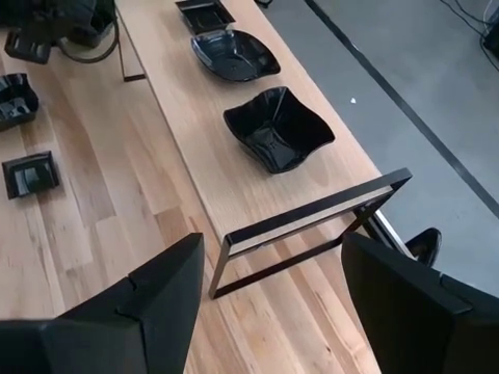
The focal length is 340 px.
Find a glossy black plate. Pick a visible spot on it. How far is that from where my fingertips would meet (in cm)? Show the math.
Where the fingertips would meet: at (278, 244), depth ≈ 10.9 cm
Glossy black plate: at (283, 131), depth ≈ 36.0 cm
Ahead = object depth - fingertip depth = 36.0 - 10.9 = 25.1 cm
Right of the fingertips ≈ 2.9 cm
Down from the fingertips ≈ -7.8 cm
Total distance = sqrt(ahead^2 + right^2 + down^2) = sqrt(25.1^2 + 2.9^2 + (-7.8)^2) = 26.4 cm
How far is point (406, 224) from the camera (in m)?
1.542
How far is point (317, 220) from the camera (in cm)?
31.5
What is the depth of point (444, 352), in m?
0.060
